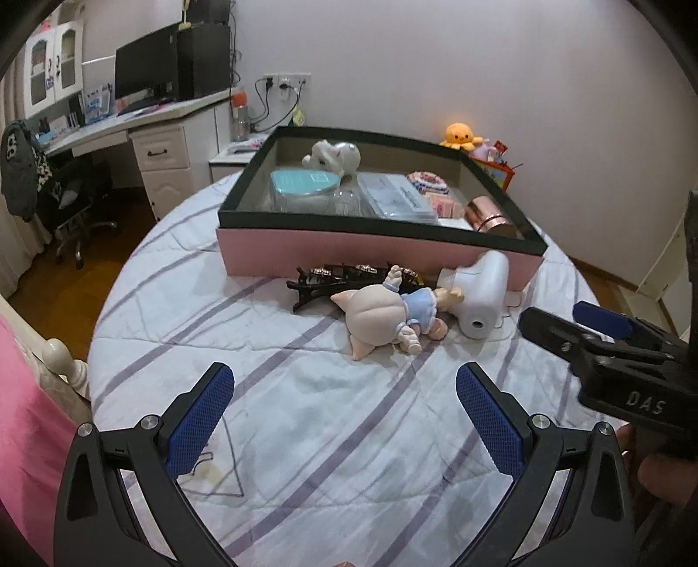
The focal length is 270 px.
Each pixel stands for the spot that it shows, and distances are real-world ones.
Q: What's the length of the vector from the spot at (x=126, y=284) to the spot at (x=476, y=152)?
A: Measured in 3D, the distance from the spot at (x=126, y=284) to the spot at (x=476, y=152) is 132.8 cm.
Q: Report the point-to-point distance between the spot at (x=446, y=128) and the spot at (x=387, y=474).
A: The distance of the spot at (x=446, y=128) from the spot at (x=387, y=474) is about 145.3 cm.
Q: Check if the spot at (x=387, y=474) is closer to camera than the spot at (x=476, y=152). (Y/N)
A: Y
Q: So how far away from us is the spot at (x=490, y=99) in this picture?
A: The spot at (x=490, y=99) is at a depth of 95.6 cm.
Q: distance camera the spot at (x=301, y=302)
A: The range from the camera to the spot at (x=301, y=302) is 18.6 cm.
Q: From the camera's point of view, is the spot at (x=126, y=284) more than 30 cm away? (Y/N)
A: N
